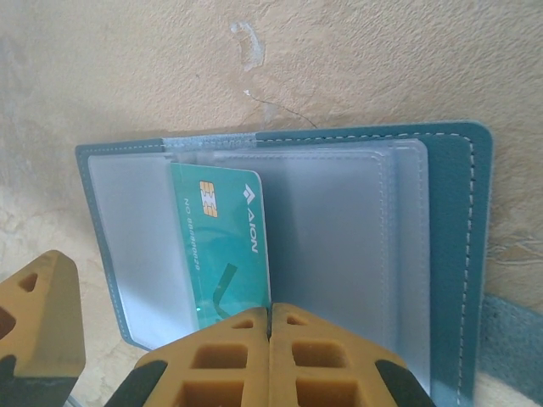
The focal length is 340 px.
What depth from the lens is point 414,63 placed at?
7.5 cm

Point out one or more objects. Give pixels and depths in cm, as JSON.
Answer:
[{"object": "teal credit card", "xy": [225, 246], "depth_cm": 10.6}]

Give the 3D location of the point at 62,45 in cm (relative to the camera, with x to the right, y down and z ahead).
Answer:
(-9.1, -6.9, 14.6)

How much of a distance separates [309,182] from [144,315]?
0.397 ft

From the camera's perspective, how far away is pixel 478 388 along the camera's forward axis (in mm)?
87

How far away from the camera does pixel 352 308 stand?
0.099m

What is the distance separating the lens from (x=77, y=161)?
0.164 meters

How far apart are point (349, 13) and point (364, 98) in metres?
0.020

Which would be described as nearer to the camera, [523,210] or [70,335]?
[523,210]

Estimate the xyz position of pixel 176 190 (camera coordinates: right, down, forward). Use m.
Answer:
(-0.032, -0.004, 0.114)

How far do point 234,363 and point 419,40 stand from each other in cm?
8.2

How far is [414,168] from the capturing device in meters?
0.079

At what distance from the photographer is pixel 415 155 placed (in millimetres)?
79

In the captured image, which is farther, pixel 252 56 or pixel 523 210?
pixel 252 56

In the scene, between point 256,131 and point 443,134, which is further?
point 256,131

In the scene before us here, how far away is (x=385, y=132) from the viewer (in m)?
0.082

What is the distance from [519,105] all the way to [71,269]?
5.39 inches

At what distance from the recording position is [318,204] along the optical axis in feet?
0.315
